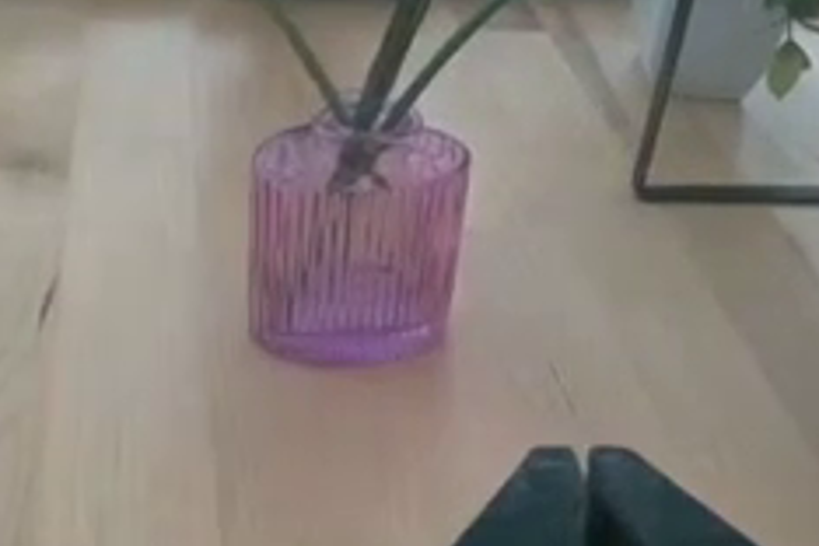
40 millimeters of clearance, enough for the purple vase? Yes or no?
No
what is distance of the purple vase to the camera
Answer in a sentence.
The range from the camera to the purple vase is 324 millimeters.
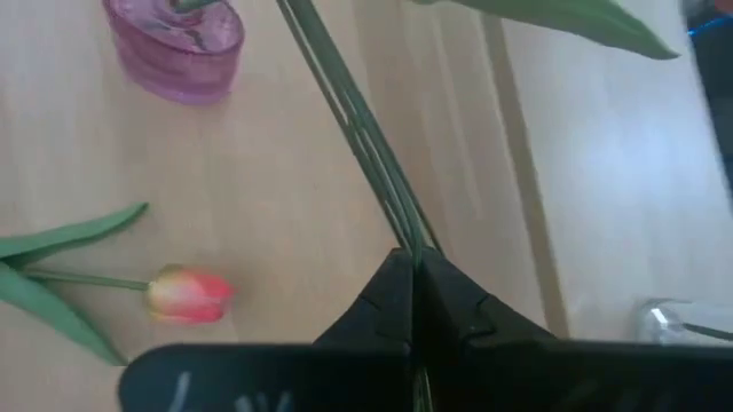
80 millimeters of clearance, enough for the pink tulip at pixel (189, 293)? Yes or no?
Yes
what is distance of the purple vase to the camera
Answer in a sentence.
The range from the camera to the purple vase is 189 millimeters.
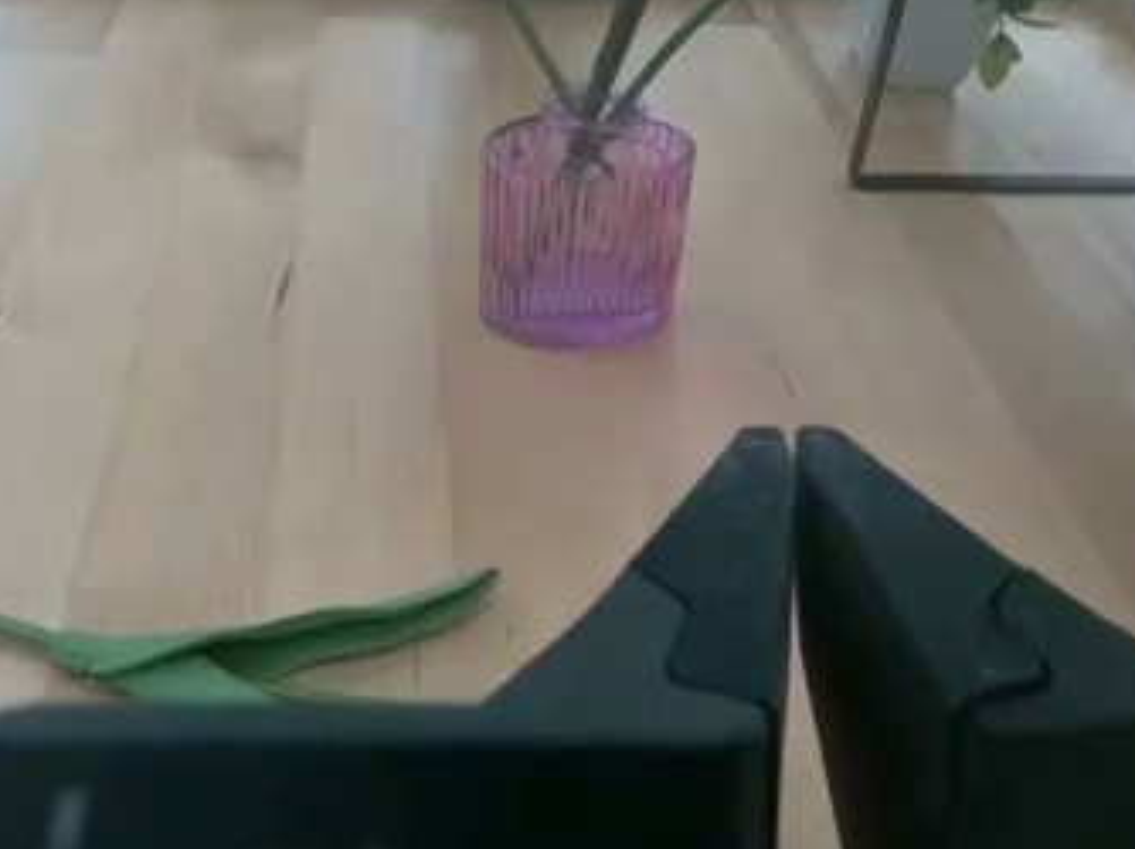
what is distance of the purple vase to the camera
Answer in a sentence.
The range from the camera to the purple vase is 321 millimeters.
